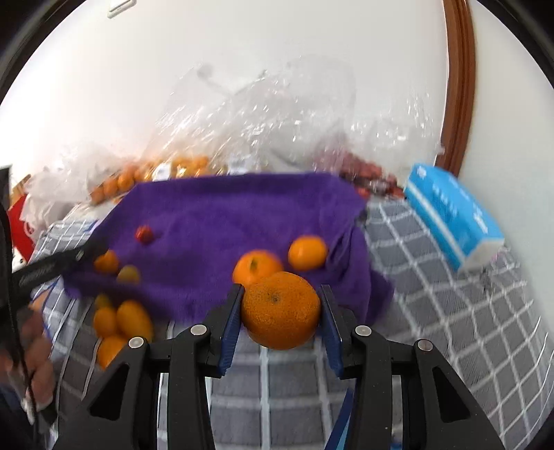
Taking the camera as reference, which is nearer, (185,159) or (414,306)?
(414,306)

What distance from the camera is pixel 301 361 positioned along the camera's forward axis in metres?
0.141

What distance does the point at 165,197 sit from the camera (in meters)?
0.302

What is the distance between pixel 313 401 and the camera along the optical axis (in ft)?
0.380

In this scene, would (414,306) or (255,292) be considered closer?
(255,292)

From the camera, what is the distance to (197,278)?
20.0 cm

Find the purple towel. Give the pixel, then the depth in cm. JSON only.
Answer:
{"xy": [225, 221], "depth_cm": 26.7}

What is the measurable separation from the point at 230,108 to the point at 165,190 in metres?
0.186

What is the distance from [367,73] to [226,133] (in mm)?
317

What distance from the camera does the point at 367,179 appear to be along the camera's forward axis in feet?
1.025

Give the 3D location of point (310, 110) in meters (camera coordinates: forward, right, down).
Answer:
(0.243, 0.038, -0.165)

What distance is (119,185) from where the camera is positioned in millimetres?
357

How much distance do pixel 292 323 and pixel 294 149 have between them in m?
0.263

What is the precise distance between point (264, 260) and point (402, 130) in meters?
0.357

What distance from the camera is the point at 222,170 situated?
0.331 m

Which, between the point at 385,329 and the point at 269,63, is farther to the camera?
the point at 269,63

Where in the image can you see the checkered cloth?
[467,311]

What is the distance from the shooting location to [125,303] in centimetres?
14.5

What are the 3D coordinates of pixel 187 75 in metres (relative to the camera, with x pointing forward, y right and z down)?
(0.252, -0.154, -0.264)
